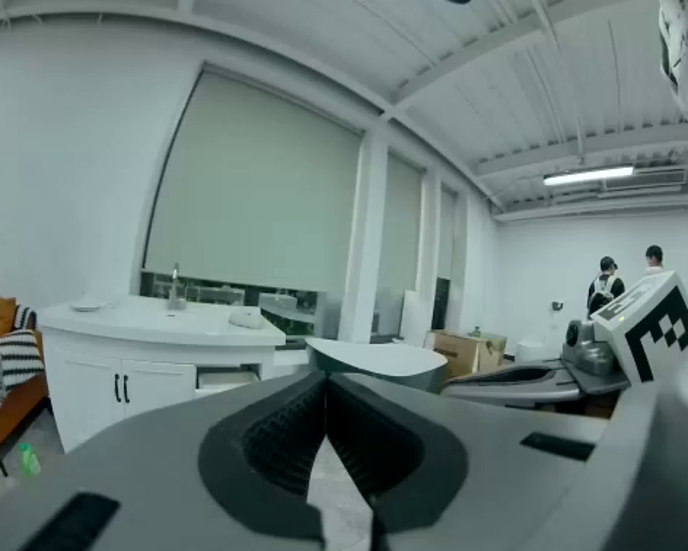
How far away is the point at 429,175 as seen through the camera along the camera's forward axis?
2.708 metres

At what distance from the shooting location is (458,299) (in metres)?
3.148

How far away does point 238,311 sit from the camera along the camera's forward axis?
1041 mm

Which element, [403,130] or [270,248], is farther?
[403,130]

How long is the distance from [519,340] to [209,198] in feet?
16.864

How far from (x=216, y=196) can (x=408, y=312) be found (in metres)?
2.425

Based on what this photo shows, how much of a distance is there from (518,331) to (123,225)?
545.9 centimetres

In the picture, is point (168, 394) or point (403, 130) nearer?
point (168, 394)

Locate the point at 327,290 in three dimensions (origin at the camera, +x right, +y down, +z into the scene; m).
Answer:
(-0.142, 0.132, 1.871)

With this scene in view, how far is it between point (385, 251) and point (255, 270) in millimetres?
1380

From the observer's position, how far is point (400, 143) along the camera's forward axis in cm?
222.5

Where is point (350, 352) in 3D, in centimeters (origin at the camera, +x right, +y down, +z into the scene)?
(5.6, 60.6, 169.5)

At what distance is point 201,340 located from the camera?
28.04 inches

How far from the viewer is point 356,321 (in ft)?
6.162

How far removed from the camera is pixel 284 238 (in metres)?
1.610

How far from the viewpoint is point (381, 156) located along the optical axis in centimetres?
202.2

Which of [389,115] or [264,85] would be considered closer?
[264,85]

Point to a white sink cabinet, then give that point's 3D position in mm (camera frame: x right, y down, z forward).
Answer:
[147, 369], at (-727, 370, 613)
